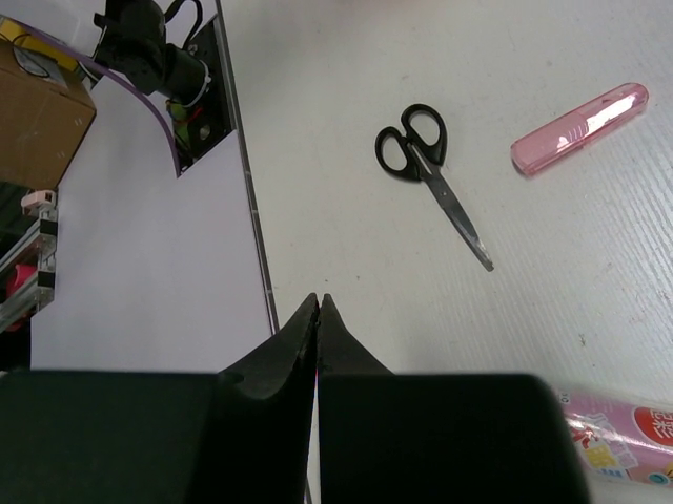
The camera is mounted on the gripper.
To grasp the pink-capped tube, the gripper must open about 2 cm.
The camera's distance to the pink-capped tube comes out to 27 cm.
